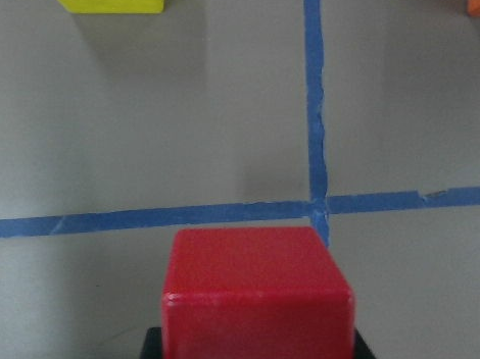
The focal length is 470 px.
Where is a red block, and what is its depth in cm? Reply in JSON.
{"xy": [258, 298], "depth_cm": 12.4}
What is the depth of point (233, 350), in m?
0.13
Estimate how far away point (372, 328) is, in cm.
26.1
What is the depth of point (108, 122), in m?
0.25
